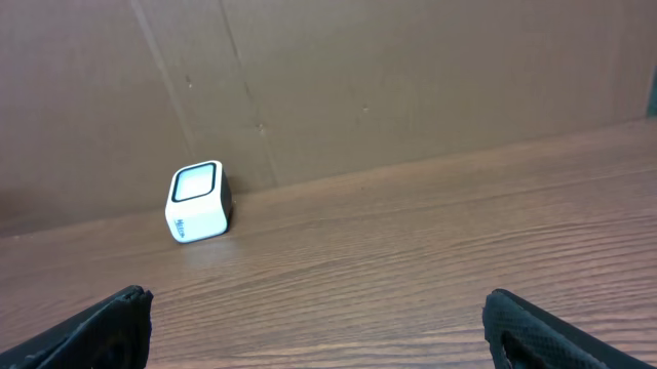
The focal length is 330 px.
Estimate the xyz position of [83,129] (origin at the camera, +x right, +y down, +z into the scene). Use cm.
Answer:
(-47.2, -10.5, 64.4)

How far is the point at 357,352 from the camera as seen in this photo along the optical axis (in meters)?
0.291

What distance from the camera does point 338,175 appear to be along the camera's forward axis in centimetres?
64.5

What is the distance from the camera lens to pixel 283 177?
2.168 ft

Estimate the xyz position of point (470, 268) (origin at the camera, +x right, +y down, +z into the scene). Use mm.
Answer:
(153, 90, 350)

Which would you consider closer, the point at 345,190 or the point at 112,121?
the point at 345,190

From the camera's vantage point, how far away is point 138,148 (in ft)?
2.146

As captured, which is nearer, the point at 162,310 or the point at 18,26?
the point at 162,310

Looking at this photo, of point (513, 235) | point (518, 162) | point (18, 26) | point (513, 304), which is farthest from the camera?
point (18, 26)

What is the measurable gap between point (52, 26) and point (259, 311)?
599mm

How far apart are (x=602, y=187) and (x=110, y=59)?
30.82 inches

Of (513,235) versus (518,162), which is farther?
(518,162)

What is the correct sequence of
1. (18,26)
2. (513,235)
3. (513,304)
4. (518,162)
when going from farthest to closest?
(18,26), (518,162), (513,235), (513,304)

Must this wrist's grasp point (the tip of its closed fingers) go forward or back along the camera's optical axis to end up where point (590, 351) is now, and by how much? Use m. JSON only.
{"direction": "back", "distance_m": 0.034}

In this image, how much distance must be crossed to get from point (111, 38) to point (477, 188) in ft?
2.123

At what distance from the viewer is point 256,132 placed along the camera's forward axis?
24.52 inches

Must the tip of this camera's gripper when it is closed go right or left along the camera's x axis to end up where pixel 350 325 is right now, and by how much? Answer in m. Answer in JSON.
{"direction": "right", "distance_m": 0.024}

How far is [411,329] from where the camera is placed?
29.9 centimetres

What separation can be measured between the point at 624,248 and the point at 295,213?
0.410m

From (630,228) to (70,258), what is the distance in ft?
2.654

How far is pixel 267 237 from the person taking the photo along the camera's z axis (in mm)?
498

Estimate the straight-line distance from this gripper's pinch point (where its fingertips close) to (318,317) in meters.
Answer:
0.262

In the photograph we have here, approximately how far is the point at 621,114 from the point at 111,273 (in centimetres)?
87.6

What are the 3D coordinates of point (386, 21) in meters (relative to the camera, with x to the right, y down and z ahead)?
(0.097, -0.257, 0.525)

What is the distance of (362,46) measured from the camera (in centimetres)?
54.4

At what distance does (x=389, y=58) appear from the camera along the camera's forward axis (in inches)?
21.67

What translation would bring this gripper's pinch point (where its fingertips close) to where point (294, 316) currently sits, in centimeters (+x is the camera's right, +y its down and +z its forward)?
(-3.2, 10.3, 24.9)
